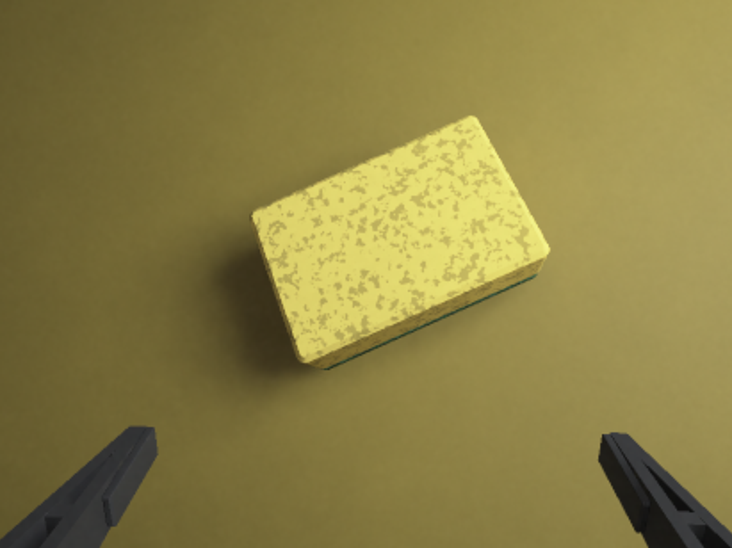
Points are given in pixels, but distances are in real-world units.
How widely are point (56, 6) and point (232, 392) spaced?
25.3 cm

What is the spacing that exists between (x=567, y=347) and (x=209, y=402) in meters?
0.150

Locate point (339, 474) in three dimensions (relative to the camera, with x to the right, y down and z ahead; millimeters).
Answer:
(-10, 78, 220)

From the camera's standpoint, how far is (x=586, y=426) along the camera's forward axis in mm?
208

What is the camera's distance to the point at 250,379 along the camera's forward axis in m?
0.236

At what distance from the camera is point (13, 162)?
0.286 meters

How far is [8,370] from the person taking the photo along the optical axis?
10.11 inches

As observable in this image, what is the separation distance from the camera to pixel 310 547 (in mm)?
216

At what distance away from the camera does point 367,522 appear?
21.4cm

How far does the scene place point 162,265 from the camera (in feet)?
0.841

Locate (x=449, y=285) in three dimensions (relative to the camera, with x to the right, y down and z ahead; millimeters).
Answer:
(31, 4, 193)

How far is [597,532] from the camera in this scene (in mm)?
199
